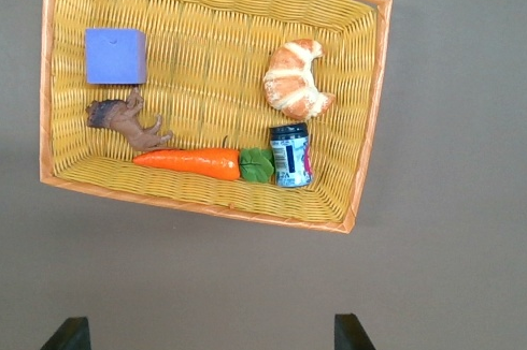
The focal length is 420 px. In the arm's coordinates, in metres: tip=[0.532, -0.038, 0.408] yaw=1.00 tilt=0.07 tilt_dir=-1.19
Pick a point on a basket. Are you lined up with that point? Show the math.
Basket: pixel (213, 18)
Spot straight below the gripper: (241, 167)
Offset right in the picture ≈ -0.033 m
Offset up in the picture ≈ 0.188 m
Picture right, in the arm's axes = (cos(yaw), sin(yaw)) = (cos(1.00), sin(1.00)) = (0.540, 0.841)
Picture up, in the arm's axes = (-sin(yaw), cos(yaw)) = (-0.841, 0.540)
Move = offset right × picture right + offset up × picture up = -0.033 × (0.540, 0.841) + 0.188 × (-0.841, 0.540) = (-0.176, 0.074) m
Goal = tip + move = (0.532, -0.038) + (-0.176, 0.074) = (0.356, 0.036) m
Distance to move = √((-0.176)² + 0.074²) = 0.191 m
Lined up (within 0.02 m)? 0.191 ≥ 0.02, so no
